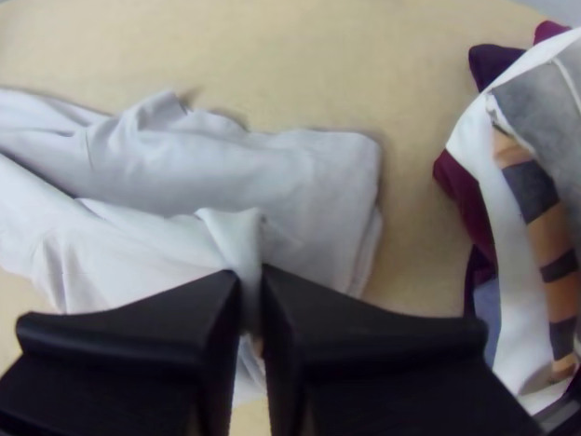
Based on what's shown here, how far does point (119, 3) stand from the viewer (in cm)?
22.6

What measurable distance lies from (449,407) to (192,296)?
58mm

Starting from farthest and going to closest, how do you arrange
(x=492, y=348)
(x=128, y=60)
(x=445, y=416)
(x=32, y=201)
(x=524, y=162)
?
(x=128, y=60)
(x=32, y=201)
(x=492, y=348)
(x=524, y=162)
(x=445, y=416)

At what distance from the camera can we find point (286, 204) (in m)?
0.180

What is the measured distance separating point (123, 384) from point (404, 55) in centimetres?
23.3

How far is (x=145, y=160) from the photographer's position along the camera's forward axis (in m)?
0.196

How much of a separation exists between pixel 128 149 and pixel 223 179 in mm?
75

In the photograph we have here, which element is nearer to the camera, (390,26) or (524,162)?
(524,162)

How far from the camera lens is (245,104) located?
8.12 inches

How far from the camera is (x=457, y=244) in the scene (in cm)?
18.6

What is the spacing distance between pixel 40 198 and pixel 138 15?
0.602 ft

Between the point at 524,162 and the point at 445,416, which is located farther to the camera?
the point at 524,162

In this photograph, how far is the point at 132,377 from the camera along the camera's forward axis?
0.121 feet

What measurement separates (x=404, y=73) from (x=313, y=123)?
75mm

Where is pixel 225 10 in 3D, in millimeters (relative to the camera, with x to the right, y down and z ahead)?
(-48, -164, 211)

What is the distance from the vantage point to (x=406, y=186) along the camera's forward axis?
0.630 ft

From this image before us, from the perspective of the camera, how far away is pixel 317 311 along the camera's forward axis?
0.202 feet

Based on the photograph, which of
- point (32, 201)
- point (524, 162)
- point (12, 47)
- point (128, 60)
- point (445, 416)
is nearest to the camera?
point (445, 416)

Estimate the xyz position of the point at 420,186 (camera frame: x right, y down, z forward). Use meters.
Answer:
(0.083, -0.018, 0.191)

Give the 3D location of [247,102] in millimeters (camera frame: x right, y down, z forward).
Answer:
(-29, -79, 206)

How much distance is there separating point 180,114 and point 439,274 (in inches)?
8.03

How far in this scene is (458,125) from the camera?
0.390 ft

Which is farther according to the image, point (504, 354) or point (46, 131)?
point (46, 131)
